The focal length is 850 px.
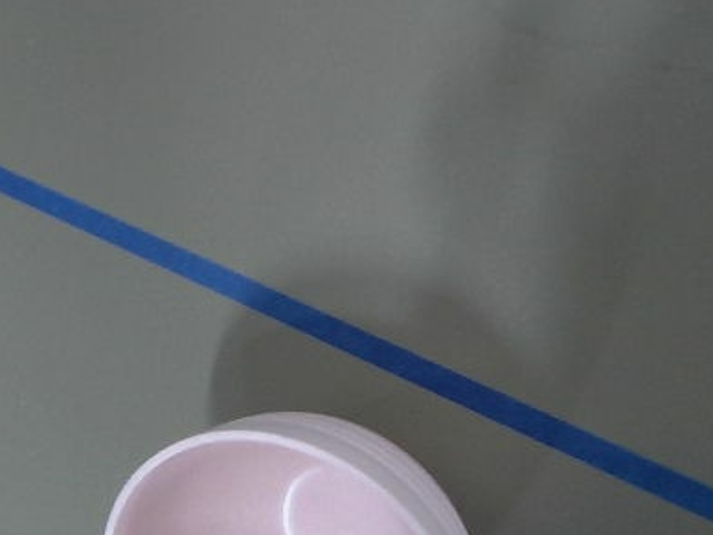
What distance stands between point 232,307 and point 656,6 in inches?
6.76

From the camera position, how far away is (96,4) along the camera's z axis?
0.295m

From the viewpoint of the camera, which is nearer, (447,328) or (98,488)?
(447,328)

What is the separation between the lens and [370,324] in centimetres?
28.5

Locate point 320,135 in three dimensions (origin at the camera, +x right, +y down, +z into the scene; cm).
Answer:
(-1.2, -4.3, 27.5)

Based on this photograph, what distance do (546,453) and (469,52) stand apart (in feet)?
0.418

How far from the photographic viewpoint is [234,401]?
12.38 inches

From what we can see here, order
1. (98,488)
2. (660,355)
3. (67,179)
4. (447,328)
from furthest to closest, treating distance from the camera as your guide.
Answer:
(98,488) → (67,179) → (447,328) → (660,355)

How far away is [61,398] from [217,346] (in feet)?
0.261

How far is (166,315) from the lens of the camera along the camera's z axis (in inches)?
12.48

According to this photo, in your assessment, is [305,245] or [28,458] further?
[28,458]

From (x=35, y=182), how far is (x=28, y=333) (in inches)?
2.48

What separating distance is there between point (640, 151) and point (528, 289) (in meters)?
0.054

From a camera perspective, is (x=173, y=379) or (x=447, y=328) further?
(x=173, y=379)

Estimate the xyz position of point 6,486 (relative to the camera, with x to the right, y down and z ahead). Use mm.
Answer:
(-149, 93, 370)

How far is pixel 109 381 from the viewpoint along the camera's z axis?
0.336 m

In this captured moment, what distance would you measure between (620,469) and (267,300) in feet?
0.419

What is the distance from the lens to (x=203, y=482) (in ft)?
0.916

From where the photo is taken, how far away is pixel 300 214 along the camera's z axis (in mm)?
285

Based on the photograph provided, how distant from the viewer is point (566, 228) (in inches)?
9.86

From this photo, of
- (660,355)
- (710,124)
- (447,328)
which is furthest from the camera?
(447,328)

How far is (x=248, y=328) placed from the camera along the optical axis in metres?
0.304

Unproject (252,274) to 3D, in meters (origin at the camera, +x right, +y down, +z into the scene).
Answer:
(-0.036, 0.002, 0.298)
